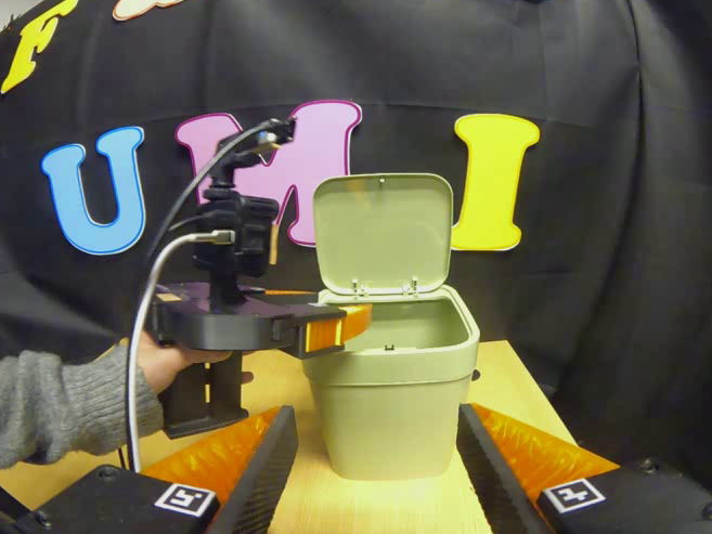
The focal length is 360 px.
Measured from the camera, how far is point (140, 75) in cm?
49.0

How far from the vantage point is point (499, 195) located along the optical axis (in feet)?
1.982

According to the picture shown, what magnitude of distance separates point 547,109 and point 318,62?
436 mm

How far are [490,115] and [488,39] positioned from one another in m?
0.179

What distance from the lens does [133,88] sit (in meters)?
0.500

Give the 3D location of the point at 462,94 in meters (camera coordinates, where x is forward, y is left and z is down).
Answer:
(0.528, -0.184, -0.346)

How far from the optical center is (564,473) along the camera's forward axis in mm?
77

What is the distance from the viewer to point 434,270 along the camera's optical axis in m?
0.501

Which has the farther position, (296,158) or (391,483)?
(296,158)

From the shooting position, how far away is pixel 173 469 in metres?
0.087

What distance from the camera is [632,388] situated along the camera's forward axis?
55.2cm

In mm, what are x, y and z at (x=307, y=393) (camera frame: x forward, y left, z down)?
(649, 99, 285)

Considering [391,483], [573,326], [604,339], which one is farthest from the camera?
[573,326]

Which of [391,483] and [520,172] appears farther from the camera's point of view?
[520,172]

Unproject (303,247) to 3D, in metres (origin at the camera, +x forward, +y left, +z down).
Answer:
(0.656, 0.099, -0.042)

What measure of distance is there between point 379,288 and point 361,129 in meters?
0.308

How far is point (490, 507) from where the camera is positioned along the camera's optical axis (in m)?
0.085

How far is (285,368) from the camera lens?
744mm

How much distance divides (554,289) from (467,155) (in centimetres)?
41.2

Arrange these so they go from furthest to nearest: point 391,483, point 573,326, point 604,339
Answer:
point 573,326, point 604,339, point 391,483

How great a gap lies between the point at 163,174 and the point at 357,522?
728 millimetres

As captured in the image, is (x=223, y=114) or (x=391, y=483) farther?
(x=223, y=114)

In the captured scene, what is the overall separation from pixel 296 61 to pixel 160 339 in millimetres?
550
